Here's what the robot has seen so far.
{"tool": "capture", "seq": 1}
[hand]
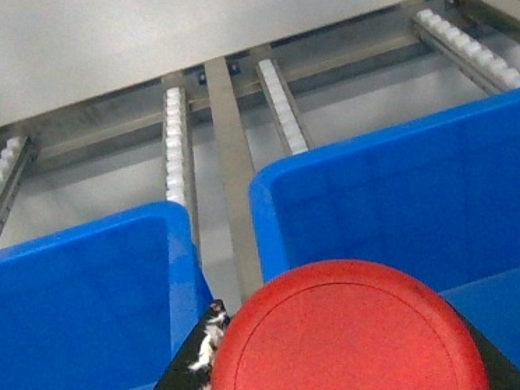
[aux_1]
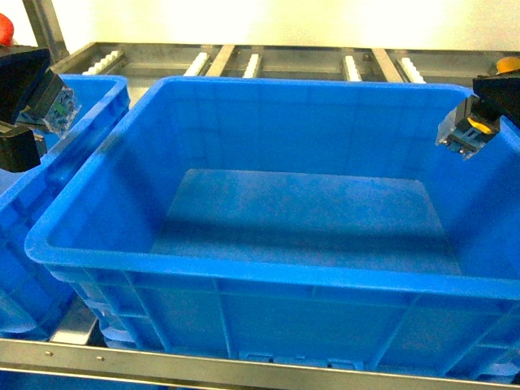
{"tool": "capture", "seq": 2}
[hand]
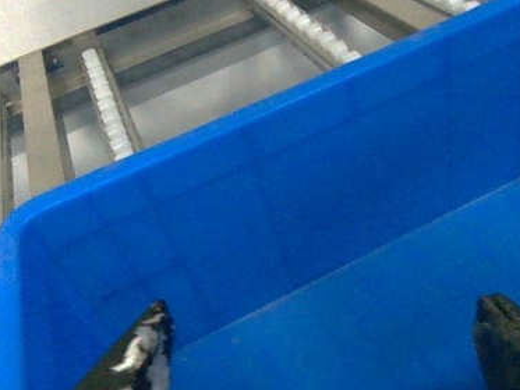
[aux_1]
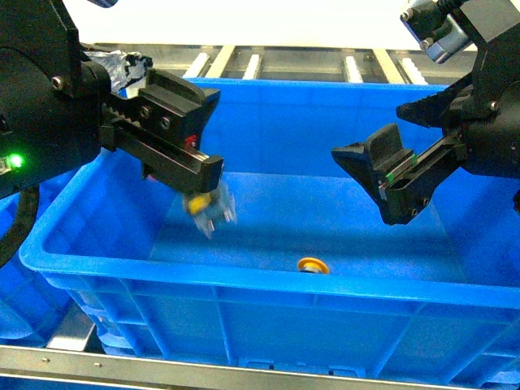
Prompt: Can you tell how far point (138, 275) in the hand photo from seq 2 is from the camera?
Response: It's 35.1 cm away.

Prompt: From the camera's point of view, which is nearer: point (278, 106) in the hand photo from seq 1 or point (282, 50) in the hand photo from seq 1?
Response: The nearer one is point (278, 106) in the hand photo from seq 1.

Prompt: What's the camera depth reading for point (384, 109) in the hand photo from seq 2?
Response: Somewhere near 35.0 cm.

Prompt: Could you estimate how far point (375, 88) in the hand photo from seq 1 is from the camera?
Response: Looks like 102.4 cm.

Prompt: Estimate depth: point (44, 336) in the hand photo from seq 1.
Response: Looks like 41.1 cm.

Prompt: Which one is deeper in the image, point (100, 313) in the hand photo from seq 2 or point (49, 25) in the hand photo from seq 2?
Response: It would be point (49, 25) in the hand photo from seq 2.

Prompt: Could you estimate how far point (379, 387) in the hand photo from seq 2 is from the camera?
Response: It's roughly 35.6 cm from the lens.

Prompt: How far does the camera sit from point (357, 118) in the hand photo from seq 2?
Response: Point (357, 118) in the hand photo from seq 2 sits about 34.7 cm away.

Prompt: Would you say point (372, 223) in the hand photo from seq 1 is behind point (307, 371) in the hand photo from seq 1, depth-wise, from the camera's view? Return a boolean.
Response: True

